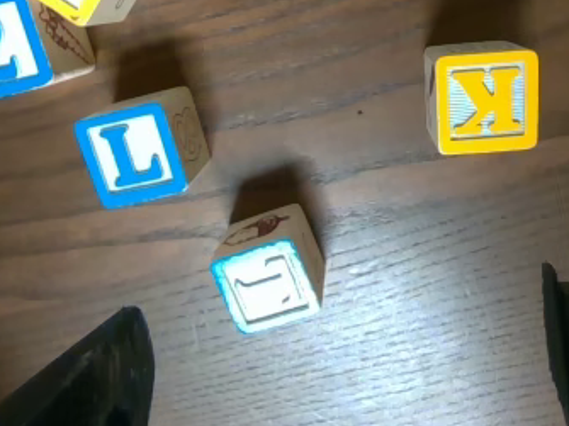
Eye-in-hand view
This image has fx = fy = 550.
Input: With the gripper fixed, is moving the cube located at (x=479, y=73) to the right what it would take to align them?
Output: No
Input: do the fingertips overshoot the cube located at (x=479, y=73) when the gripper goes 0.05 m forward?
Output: No
